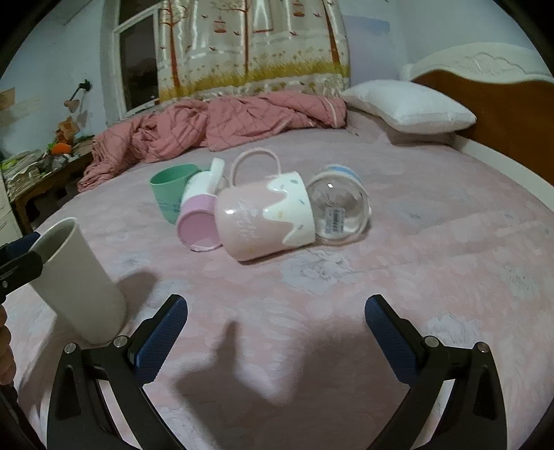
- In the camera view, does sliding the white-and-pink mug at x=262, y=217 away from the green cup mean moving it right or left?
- Right
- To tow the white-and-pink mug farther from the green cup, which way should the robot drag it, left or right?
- Right
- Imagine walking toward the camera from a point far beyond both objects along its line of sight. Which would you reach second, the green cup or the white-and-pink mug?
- The white-and-pink mug
